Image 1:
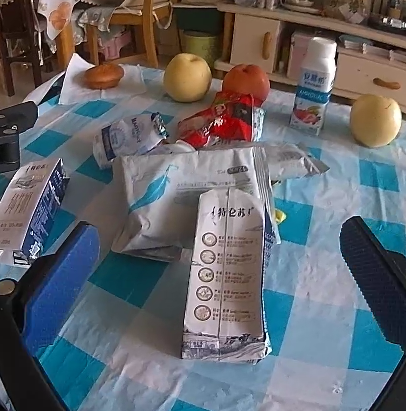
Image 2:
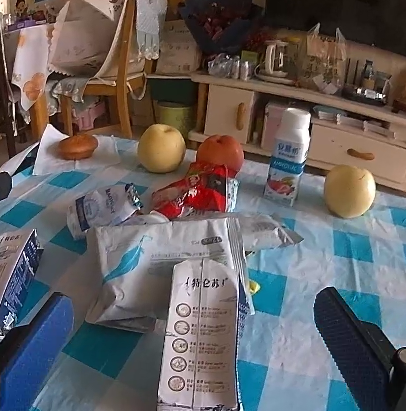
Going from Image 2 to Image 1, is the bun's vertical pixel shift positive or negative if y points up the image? Positive.
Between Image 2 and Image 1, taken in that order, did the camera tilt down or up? Down.
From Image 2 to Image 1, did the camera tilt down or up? Down.
